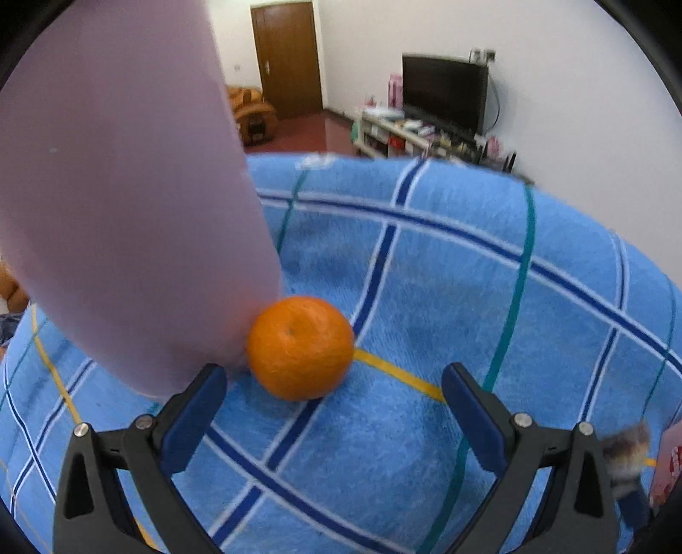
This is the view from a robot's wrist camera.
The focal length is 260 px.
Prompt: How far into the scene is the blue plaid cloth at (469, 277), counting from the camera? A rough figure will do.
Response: 113 millimeters

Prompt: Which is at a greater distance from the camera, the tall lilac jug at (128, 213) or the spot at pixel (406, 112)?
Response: the spot at pixel (406, 112)

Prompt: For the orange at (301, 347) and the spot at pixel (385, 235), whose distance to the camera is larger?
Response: the spot at pixel (385, 235)

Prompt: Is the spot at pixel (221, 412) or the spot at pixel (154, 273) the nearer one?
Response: the spot at pixel (154, 273)

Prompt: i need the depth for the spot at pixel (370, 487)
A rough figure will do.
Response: 84 millimeters

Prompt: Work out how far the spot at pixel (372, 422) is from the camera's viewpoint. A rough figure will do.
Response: 104 millimeters

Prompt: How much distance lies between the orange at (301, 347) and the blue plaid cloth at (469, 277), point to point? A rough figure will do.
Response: 84 millimeters

